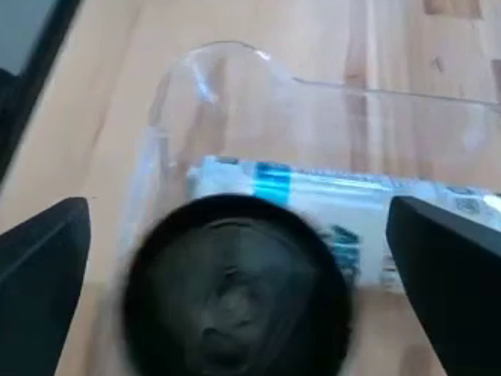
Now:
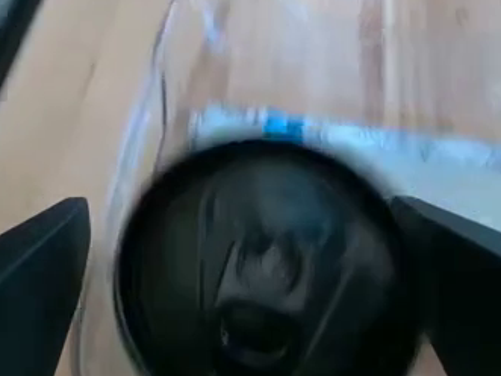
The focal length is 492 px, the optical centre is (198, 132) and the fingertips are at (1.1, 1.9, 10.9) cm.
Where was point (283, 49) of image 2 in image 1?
[273, 104]
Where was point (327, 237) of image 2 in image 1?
[283, 282]
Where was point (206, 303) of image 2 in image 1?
[190, 333]
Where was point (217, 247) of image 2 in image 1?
[200, 288]
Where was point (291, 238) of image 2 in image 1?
[255, 281]
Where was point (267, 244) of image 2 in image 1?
[234, 287]
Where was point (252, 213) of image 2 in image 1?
[227, 260]
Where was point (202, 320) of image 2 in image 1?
[185, 346]
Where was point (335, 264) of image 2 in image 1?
[288, 303]
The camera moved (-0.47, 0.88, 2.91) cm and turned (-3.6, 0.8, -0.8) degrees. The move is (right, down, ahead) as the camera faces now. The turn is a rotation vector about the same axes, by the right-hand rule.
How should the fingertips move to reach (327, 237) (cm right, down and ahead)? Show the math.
Same point in image 1: (283, 282)
Lens distortion: small
Corrected for the turn = (283, 282) rotated by (3.6, -0.8, 0.8) degrees = (273, 250)
Disparity in x = 273 - 327 = -54 px
Pixels from centre = 273 - 198 = 75 px
Depth = (focal length * move right - pixels from centre * move ahead) / disparity = (492 * (-0.47) - 75 * 2.91) / (-54) = (-231.24 - 218.25) / (-54) = -449.49 / (-54) = 8.3 cm
Right of the camera = (x - centre x) * depth / focal length = (327 - 198) * 8.3 / 492 = 2.2 cm
Down from the camera = (y - centre y) * depth / focal length = (237 - 132) * 8.3 / 492 = 1.8 cm
Offset = (right, down, depth) - fingertips = (2.2, 1.8, 8.3) - (1.1, 1.9, 10.9) = (1.1, -0.1, -2.6) cm
Would the fingertips close on that exact spot? yes
